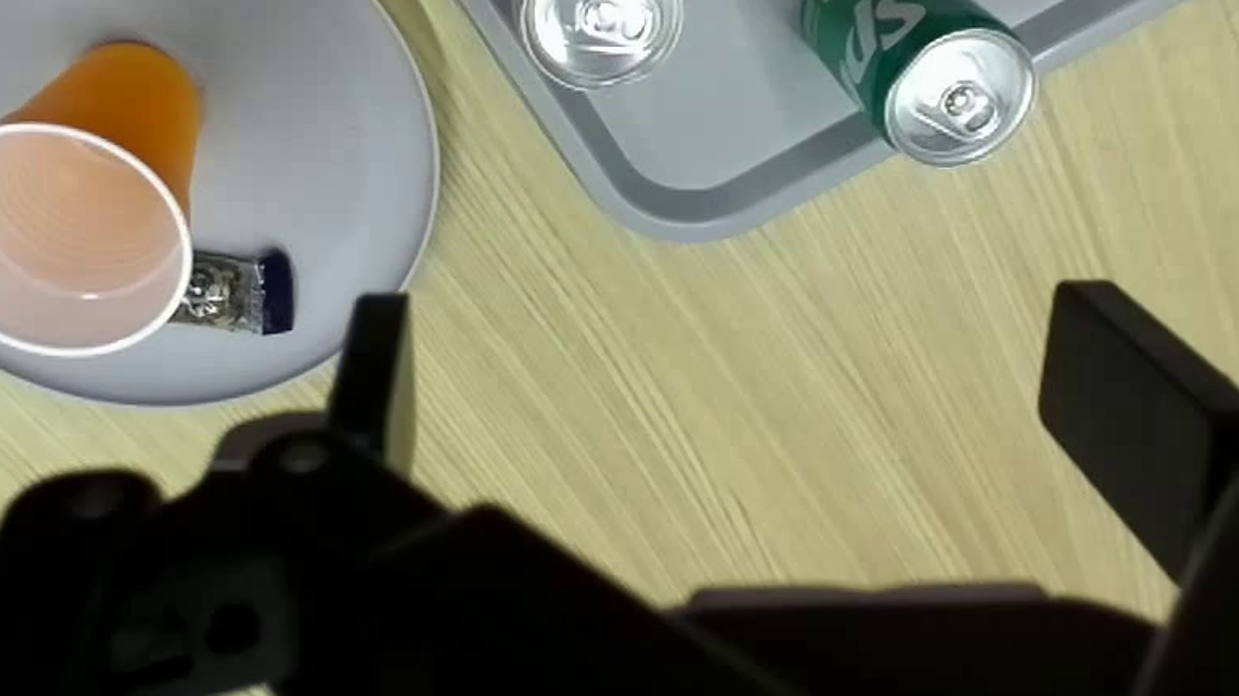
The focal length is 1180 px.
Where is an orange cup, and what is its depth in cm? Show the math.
Location: (50, 203)
Edges: (13, 113), (158, 326)
Apparent size = sqrt((158 - 13)^2 + (326 - 113)^2) = 258 px
True size ≈ 9.2 cm
Distance from the camera = focal length * true size / apparent size = 1180 * 9.2 / 258 = 42.1 cm
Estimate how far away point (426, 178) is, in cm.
52.7
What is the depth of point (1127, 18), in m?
0.502
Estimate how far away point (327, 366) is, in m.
0.583
